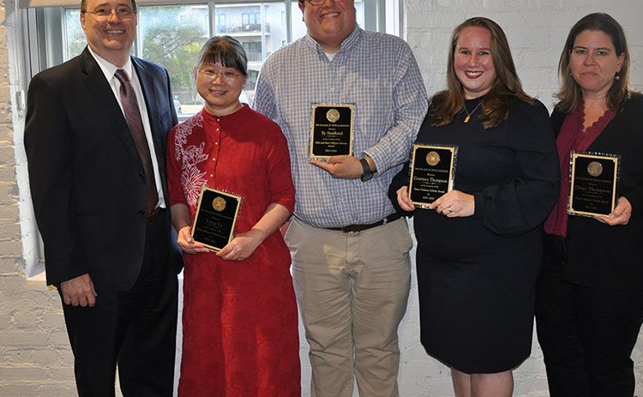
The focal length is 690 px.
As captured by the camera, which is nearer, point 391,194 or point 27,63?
point 391,194

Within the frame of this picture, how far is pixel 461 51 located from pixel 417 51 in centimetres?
55

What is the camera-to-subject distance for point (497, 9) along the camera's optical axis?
9.64 feet

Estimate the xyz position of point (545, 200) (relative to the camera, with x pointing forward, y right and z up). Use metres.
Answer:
(2.33, 0.77, -0.01)

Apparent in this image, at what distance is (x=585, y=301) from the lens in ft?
8.19

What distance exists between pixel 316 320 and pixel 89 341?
849mm

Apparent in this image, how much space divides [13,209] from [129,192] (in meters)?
0.89

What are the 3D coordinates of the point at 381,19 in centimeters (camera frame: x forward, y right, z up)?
(321, 28, 84)

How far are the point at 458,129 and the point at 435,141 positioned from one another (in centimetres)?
9

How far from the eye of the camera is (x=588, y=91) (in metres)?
2.53

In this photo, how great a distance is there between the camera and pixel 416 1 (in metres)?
2.93

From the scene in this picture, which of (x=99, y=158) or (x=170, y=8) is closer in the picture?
(x=99, y=158)

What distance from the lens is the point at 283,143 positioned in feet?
8.51

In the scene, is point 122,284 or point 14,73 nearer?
point 122,284

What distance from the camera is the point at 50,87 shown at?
243 cm

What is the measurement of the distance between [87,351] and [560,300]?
178cm

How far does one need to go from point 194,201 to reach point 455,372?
1.19 metres

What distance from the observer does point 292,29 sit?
3.23 metres

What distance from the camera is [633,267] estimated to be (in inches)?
95.2

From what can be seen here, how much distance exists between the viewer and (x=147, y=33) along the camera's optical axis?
3.28 meters

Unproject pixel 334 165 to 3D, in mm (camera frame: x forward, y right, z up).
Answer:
(2493, 49, 122)
